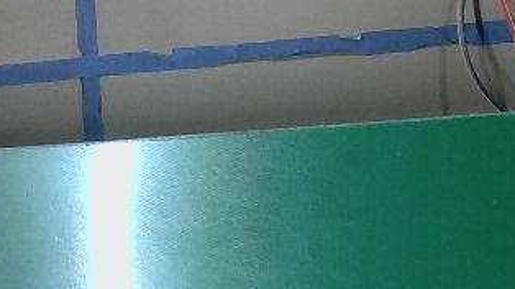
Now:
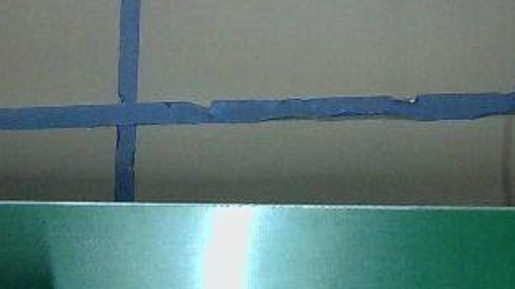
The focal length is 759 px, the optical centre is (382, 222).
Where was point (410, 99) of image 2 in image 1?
[356, 37]
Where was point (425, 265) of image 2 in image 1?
[394, 169]
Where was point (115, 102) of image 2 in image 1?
[77, 56]
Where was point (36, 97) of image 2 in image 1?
out of view
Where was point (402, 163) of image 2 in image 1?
[353, 93]
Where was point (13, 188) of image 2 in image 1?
out of view
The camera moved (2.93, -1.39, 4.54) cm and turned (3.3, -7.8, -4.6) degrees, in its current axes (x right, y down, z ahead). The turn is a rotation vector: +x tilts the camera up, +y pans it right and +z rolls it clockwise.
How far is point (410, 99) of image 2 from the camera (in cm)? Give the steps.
Same point in image 1: (356, 37)
Lens distortion: small
Without the rotation = (356, 37) rotated by (-3.3, 7.8, 4.6) degrees = (472, 84)
Shift in x = 472 - 410 = 62 px
Pixels from centre = 472 - 382 = 90 px
Depth = (focal length * move right - pixels from centre * move ahead) / shift = (759 * 2.93 - 90 * 4.54) / 62 = (2223.87 - 408.6) / 62 = 1815.27 / 62 = 29.3 cm
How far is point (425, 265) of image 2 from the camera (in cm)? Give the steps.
Same point in image 1: (394, 169)
Lens distortion: small
Without the rotation = (394, 169) rotated by (-3.3, 7.8, 4.6) degrees = (501, 218)
Shift in x = 501 - 425 = 76 px
Pixels from centre = 501 - 382 = 119 px
Depth = (focal length * move right - pixels from centre * move ahead) / shift = (759 * 2.93 - 119 * 4.54) / 76 = (2223.87 - 540.26) / 76 = 1683.61 / 76 = 22.2 cm
